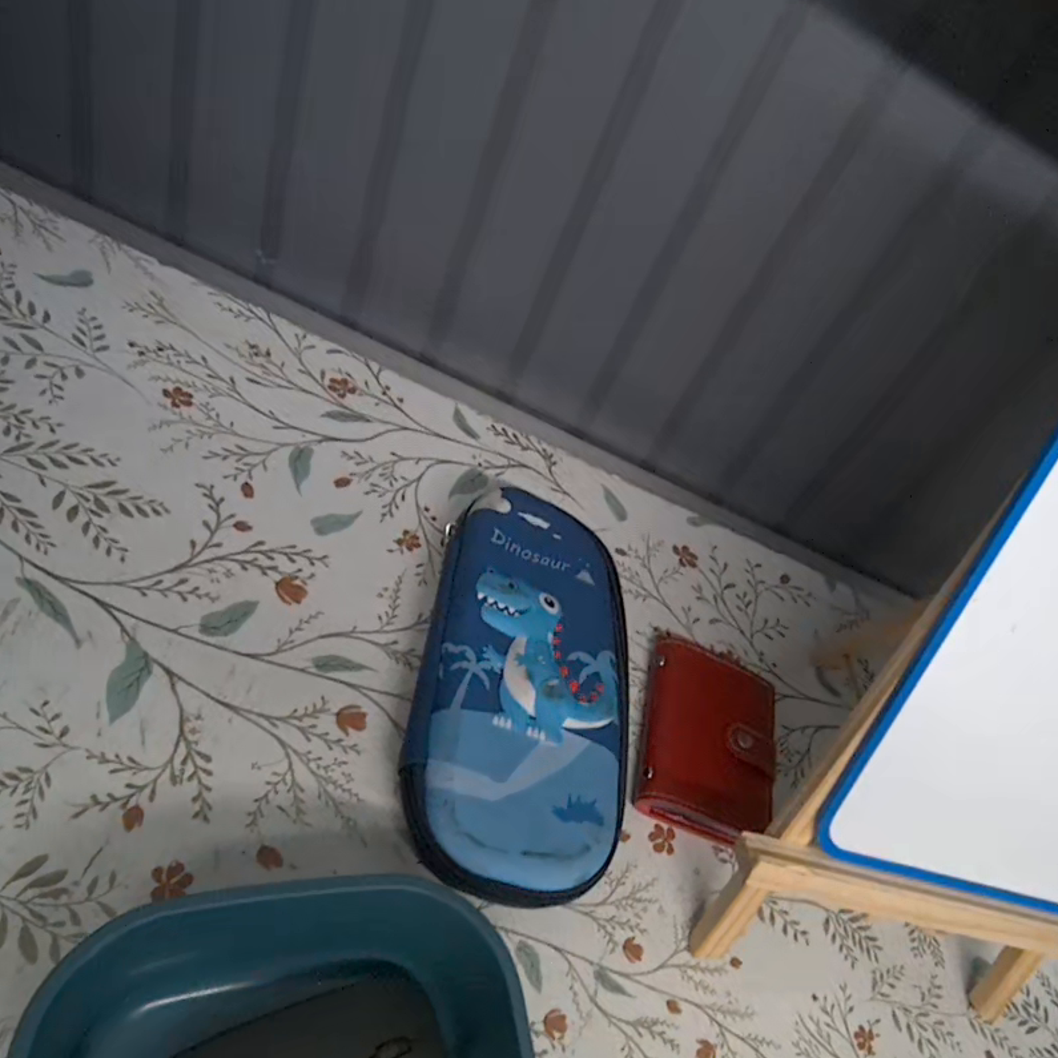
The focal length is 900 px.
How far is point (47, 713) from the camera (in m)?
0.380
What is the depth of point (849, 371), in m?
0.575
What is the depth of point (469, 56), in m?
0.467
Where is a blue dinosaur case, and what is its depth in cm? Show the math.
Pixel: (522, 709)
Opposite edges: (505, 903), (530, 493)
Size in the image = sqrt((530 - 505)**2 + (903 - 493)**2) = 411 px
Real size ~ 21.7 cm
Depth = focal length * real size / size in the image = 900 * 21.7 / 411 = 47.5 cm
